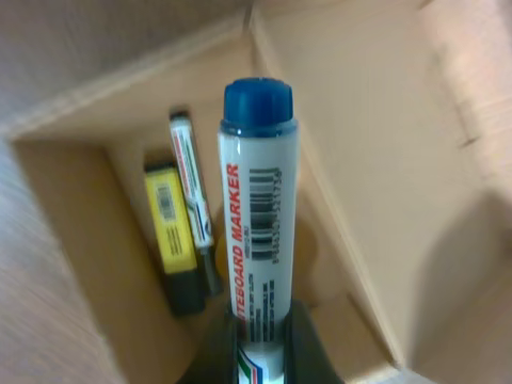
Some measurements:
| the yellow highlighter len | 114 mm |
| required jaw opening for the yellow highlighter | 24 mm |
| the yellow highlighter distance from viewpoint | 259 mm |
